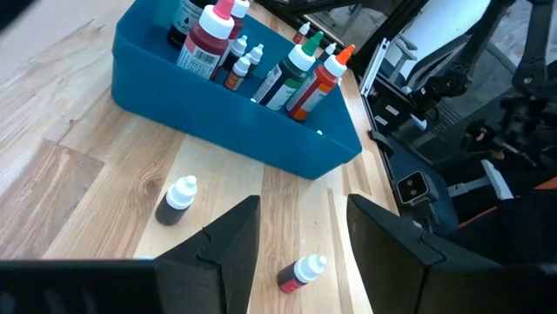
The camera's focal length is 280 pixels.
Q1. What's the straight-line gap from fingertip to the small red bottle at pixel <301, 270> (centimeters)? No need to be exact.
A1. approximately 12 centimetres

